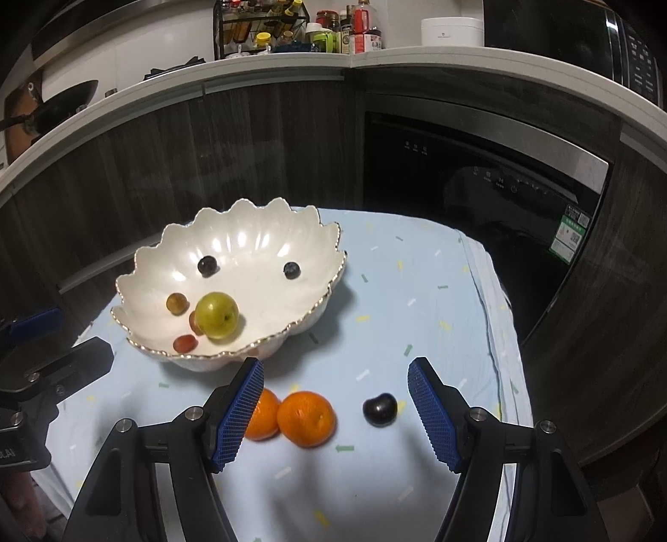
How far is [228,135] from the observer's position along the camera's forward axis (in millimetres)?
527

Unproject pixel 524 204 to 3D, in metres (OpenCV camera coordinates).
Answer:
(0.305, -0.112, 0.331)

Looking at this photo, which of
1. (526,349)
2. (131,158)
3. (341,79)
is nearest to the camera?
(526,349)

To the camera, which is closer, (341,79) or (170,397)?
(170,397)

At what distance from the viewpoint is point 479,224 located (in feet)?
1.430

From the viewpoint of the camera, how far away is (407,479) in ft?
0.480

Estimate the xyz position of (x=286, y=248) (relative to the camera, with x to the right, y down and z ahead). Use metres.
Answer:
(-0.066, -0.031, 0.363)

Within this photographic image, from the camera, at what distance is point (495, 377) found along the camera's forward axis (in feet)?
0.680

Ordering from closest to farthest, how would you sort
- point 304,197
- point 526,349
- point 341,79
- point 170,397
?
point 170,397 < point 526,349 < point 341,79 < point 304,197

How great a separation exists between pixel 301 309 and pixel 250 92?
0.530 meters

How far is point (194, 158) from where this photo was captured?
1.694ft

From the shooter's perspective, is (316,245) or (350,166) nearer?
(316,245)

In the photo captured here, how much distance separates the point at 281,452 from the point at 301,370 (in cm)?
8.2

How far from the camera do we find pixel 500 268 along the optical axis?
16.57 inches

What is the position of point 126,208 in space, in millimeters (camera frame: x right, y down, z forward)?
(-501, -163, 481)

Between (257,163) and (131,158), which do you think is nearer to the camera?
(131,158)

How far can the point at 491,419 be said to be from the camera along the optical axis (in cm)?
6.4

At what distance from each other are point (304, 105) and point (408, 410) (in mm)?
670

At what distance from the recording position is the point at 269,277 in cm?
33.5

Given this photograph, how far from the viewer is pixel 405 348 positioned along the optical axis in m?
0.248

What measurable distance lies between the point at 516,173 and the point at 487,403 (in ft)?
1.129

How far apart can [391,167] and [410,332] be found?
0.474 meters

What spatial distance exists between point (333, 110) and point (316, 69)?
129 millimetres
